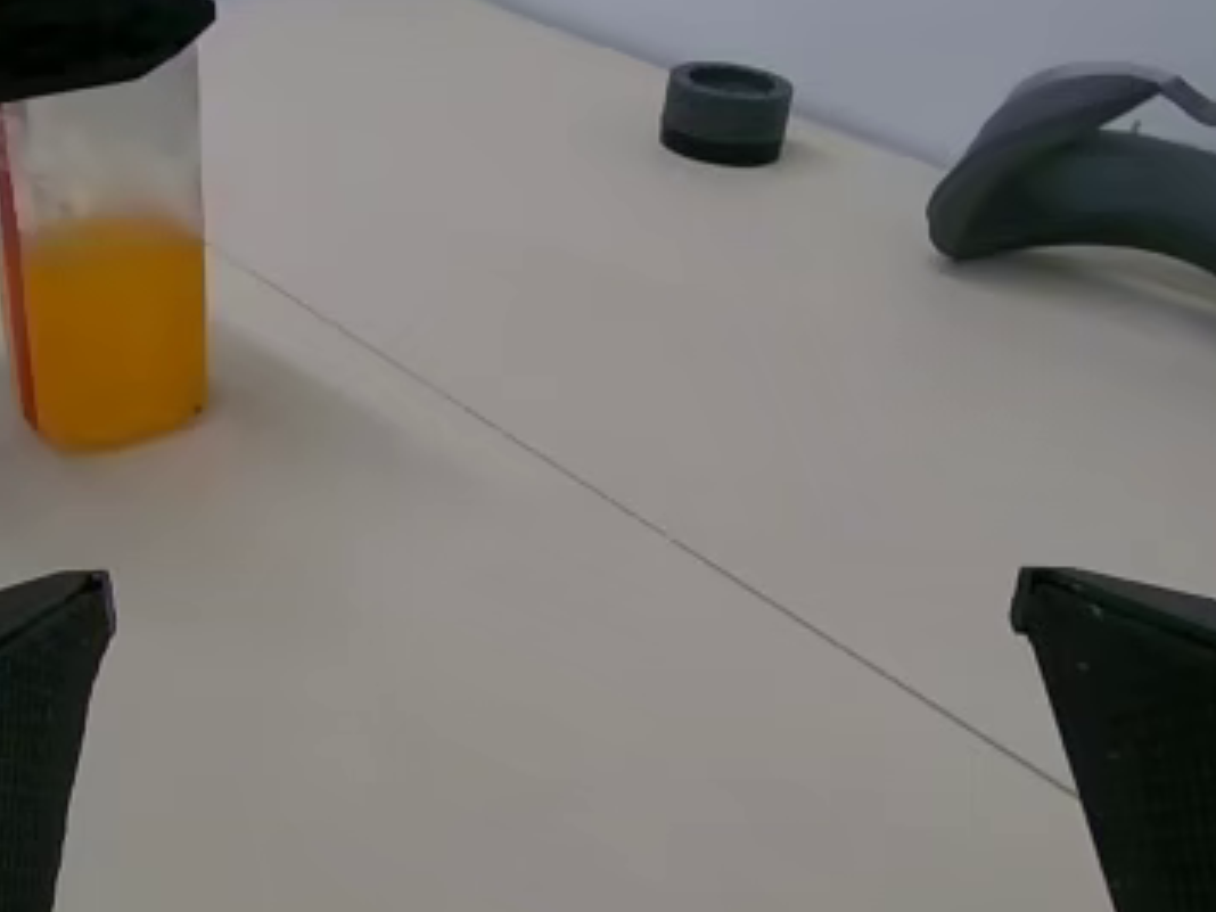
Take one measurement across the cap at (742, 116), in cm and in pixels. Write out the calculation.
True size ~ 5.9 cm
Endpoints: (668, 106), (786, 123)
Size in the image = sqrt((786 - 668)**2 + (123 - 106)**2) = 119 px
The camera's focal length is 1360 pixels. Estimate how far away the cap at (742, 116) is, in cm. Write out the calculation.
Distance from the camera = focal length * true size / size in the image = 1360 * 5.9 / 119 = 67.4 cm
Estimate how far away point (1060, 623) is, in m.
0.10
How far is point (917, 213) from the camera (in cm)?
63.4
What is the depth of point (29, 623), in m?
0.09
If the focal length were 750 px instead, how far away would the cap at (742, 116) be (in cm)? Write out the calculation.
Distance from the camera = focal length * true size / size in the image = 750 * 5.9 / 119 = 37.2 cm
